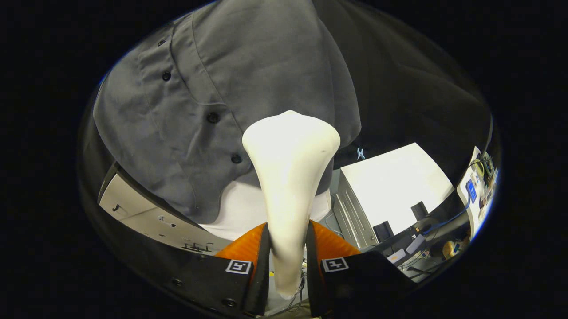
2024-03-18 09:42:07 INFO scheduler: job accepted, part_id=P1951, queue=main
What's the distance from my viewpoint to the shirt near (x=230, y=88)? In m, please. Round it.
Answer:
Roughly 0.14 meters.
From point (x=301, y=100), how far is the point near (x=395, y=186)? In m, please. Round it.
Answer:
Roughly 0.58 meters.
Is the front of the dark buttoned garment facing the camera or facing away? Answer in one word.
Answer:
Facing
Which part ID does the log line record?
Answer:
P1951
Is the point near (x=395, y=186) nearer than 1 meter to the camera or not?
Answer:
Yes.
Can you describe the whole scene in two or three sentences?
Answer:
A fisheye view shows a gripper with orange and black fingers holding a smooth white object that widens towards its far end. Behind it is a dark grey garment with dark buttons, and on the right are a bright white panel and some cluttered equipment. The edges of the picture are black.
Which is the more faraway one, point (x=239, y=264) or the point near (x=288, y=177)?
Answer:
The point near (x=288, y=177).
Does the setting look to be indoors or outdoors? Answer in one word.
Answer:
Indoors
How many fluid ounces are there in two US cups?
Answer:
16 fluid ounces
